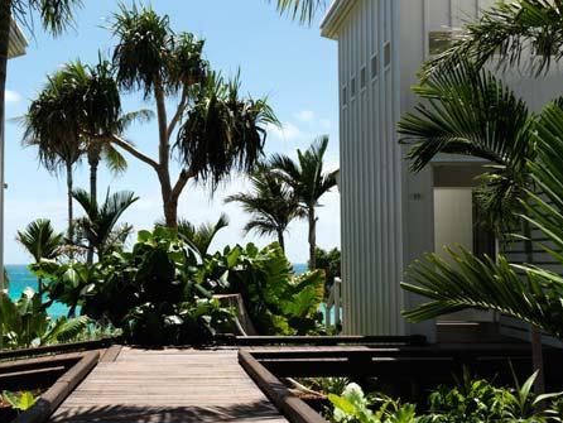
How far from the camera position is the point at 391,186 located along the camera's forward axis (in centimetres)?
1189

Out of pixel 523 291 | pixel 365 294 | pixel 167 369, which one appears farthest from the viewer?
pixel 365 294

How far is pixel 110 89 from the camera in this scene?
61.2 feet

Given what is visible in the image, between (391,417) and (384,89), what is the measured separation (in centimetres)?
596

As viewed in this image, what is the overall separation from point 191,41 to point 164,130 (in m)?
2.06

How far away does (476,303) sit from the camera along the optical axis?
4.79 m

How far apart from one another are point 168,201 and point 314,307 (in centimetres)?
470

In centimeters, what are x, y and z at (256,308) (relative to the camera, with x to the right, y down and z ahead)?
(-43, 164, 1415)

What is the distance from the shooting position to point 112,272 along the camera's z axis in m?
11.5

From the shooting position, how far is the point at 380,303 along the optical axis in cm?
1260

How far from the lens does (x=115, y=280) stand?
11400 millimetres

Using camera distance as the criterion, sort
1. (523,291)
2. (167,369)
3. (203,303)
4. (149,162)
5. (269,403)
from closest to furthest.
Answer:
1. (523,291)
2. (269,403)
3. (167,369)
4. (203,303)
5. (149,162)

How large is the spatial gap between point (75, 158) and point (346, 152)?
26.0 feet

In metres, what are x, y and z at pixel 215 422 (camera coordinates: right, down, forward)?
(-0.49, 1.54, 6.08)

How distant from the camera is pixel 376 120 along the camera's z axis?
12779 mm

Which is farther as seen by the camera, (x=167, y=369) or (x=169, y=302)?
(x=169, y=302)

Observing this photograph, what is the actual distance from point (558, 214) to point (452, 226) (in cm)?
1211

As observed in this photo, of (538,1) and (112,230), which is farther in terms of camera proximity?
(112,230)

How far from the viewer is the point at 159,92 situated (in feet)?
59.5

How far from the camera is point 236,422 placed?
612 centimetres

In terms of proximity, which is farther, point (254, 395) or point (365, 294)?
point (365, 294)

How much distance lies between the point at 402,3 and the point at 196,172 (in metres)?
7.82

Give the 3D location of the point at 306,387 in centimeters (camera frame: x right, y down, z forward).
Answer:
(30, 225, 1083)
